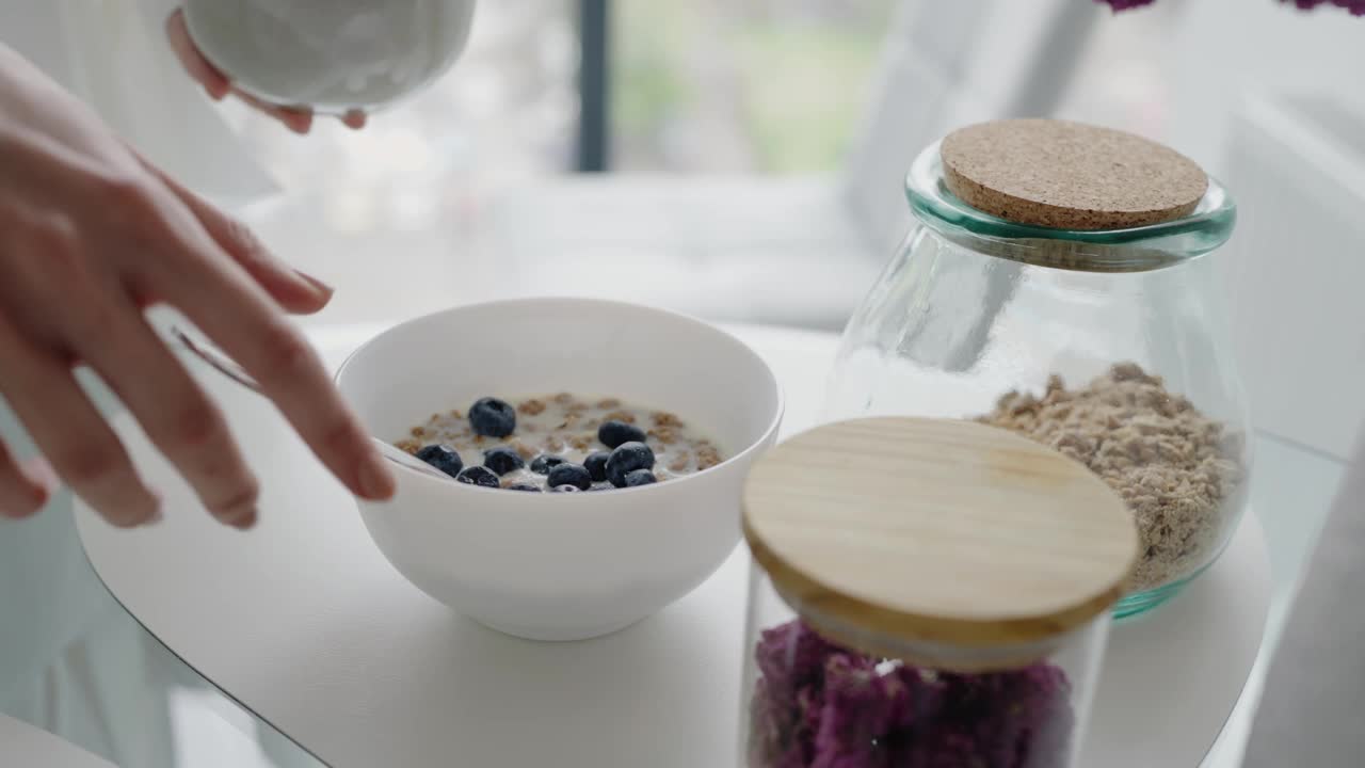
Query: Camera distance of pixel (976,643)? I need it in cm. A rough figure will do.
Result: 49 centimetres
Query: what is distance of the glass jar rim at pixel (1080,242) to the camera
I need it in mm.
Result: 626 millimetres
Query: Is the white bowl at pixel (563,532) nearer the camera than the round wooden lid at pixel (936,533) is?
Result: no
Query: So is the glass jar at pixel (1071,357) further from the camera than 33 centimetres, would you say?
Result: yes
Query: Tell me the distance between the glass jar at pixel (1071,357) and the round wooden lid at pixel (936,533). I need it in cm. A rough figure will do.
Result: 19 centimetres
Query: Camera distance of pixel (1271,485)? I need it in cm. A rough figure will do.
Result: 81 centimetres
